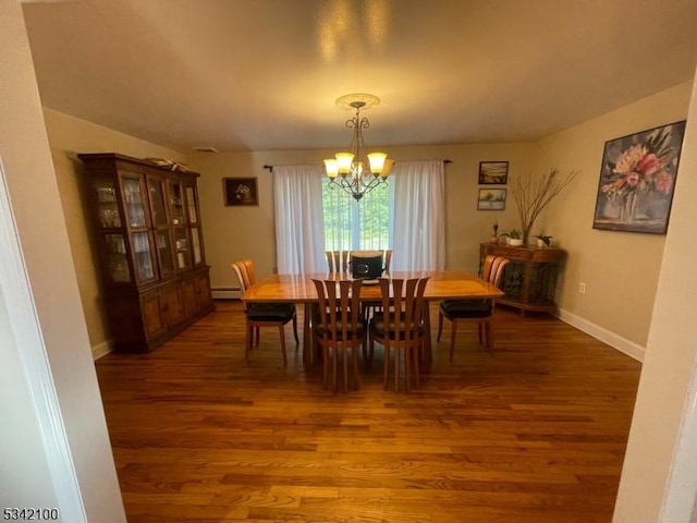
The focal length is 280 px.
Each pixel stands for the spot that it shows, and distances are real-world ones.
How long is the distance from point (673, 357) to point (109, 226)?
3853 millimetres

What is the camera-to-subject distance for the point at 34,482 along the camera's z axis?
97 centimetres

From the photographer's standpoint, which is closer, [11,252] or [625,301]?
[11,252]

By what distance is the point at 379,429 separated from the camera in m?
1.87

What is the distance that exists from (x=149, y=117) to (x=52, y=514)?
9.57ft

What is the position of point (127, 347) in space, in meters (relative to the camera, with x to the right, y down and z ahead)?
(-2.27, 0.88, 2.94)

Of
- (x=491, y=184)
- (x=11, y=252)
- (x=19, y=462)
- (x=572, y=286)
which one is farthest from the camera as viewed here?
(x=491, y=184)

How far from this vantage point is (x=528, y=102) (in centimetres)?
255

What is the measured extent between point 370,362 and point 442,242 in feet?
7.55

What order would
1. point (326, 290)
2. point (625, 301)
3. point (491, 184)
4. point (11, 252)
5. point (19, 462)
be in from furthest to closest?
point (491, 184) > point (625, 301) > point (326, 290) > point (19, 462) > point (11, 252)

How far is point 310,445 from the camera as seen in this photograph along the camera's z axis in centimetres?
176

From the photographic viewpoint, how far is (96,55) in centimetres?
163

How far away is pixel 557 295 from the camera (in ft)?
12.1

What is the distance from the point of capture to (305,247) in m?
4.36

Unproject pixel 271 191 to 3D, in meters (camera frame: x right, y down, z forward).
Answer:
(-1.17, -1.07, 4.35)

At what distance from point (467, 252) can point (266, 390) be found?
11.3 ft

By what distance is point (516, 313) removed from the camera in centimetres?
382

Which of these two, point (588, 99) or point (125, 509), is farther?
point (588, 99)

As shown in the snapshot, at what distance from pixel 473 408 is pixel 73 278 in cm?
235

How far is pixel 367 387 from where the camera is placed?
2346mm

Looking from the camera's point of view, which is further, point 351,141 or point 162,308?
point 351,141

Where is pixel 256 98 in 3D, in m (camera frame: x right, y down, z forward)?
(-0.75, -1.33, 2.33)

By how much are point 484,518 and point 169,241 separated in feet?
12.4
